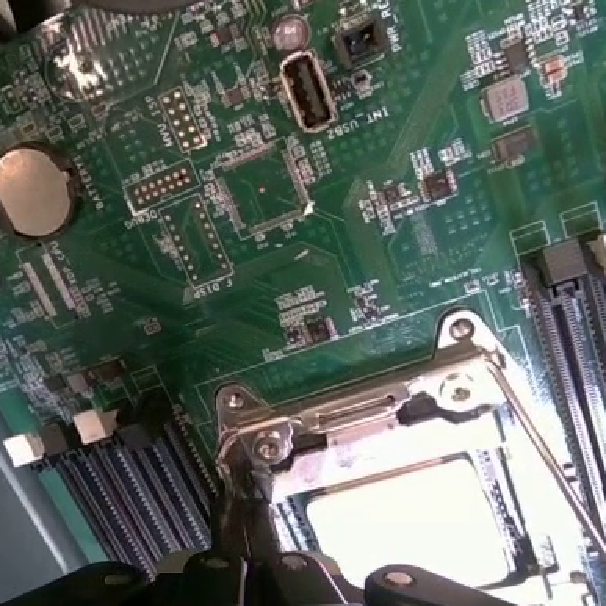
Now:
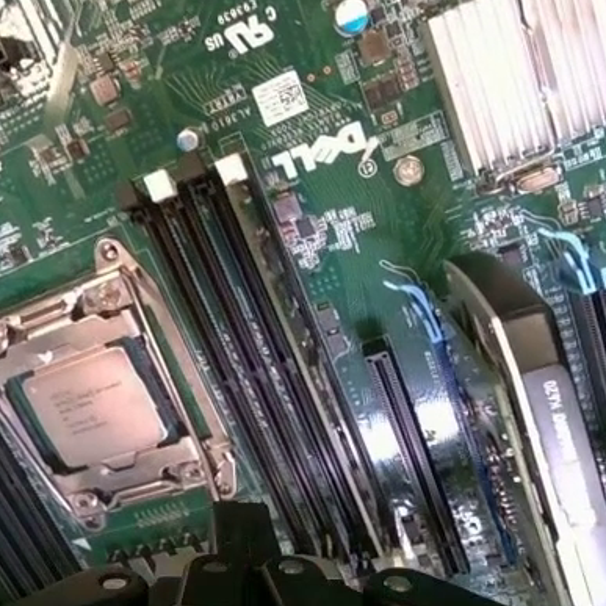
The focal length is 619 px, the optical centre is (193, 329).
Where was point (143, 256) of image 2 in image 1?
[510, 334]
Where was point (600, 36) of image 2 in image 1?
out of view
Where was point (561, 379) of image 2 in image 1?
out of view
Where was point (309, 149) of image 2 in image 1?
out of view
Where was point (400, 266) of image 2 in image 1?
out of view
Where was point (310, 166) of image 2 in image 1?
out of view
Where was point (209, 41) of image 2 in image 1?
out of view
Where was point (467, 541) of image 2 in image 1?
out of view
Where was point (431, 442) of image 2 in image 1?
out of view
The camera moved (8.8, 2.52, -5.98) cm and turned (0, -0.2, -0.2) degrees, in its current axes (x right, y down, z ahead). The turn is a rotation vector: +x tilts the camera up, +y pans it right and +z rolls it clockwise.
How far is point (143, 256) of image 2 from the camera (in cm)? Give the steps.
In image 1: (510, 334)
Lens distortion: small
With the camera's turn undone = (510, 334) rotated by (0, 0.2, 0.2) degrees = (513, 335)
Shift in x = 513 − 143 = 370 px
Pixels from centre = 513 − 193 = 320 px
Depth = (focal length × move right − pixels from centre × move ahead) / shift = (619 × 8.8 − 320 × (-5.98)) / 370 = (5447.2 − (-1913.6)) / 370 = 7360.8 / 370 = 19.9 cm
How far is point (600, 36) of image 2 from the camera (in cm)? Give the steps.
In image 1: out of view, so can't triangulate
Depth ≈ 14.7 cm
